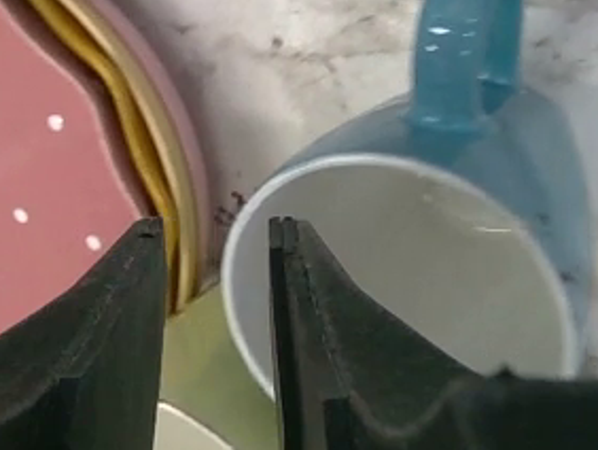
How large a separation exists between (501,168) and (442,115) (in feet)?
0.056

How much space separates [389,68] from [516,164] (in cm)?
10.0

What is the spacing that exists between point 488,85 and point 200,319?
0.110 m

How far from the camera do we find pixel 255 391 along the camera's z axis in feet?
0.790

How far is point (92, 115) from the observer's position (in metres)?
0.275

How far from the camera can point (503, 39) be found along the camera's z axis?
220 mm

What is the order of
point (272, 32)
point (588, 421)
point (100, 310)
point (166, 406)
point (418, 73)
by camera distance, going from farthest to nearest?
point (272, 32), point (166, 406), point (418, 73), point (100, 310), point (588, 421)

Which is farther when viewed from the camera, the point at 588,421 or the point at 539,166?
the point at 539,166

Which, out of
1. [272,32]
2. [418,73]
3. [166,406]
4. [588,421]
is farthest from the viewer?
[272,32]

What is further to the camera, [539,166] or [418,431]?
[539,166]

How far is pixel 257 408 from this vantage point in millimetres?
237

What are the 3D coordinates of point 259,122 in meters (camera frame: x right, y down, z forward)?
(-0.015, -0.038, 0.307)

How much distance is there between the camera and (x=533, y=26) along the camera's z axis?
250mm

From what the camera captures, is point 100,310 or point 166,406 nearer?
point 100,310

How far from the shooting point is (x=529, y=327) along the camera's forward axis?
189mm

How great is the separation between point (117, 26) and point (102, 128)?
0.035 meters

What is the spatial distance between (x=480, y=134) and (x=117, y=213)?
0.151m

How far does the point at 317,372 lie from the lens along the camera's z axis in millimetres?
83

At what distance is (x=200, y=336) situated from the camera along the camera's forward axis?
25.0cm

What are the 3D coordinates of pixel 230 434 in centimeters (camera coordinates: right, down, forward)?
(-1.8, 5.4, 22.6)

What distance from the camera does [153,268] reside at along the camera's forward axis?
5.09 inches

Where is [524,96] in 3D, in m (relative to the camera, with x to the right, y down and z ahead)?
(0.066, -0.038, 0.244)

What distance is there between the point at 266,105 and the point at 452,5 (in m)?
0.141
